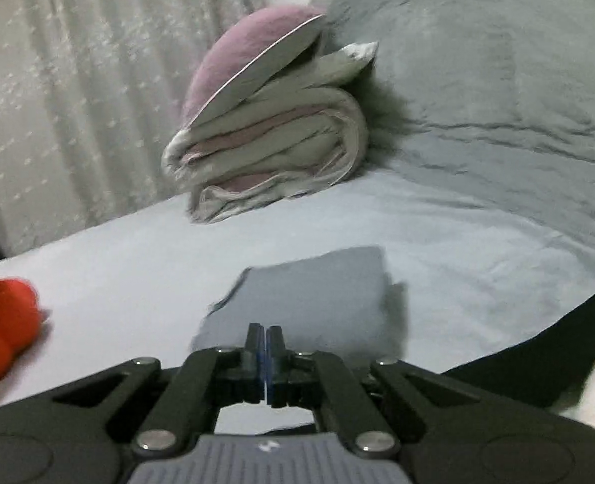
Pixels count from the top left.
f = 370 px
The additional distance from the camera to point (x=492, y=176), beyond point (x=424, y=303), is 15 cm.
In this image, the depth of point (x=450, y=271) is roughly 41 cm.
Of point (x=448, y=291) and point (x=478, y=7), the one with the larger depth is point (x=478, y=7).
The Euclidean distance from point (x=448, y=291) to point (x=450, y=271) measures 4 cm.
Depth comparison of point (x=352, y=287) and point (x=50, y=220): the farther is point (x=50, y=220).
